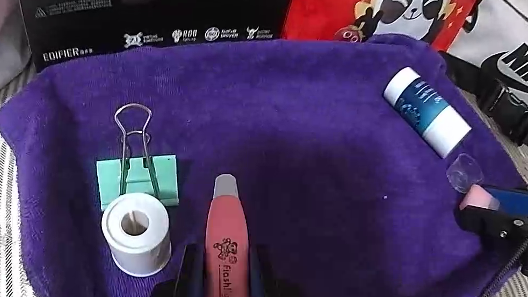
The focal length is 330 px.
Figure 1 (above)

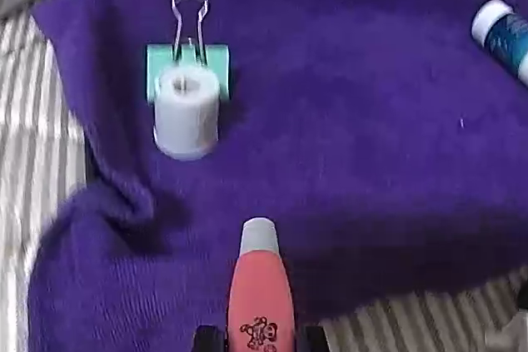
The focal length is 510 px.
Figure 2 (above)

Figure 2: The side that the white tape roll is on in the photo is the left.
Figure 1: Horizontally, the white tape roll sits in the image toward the left.
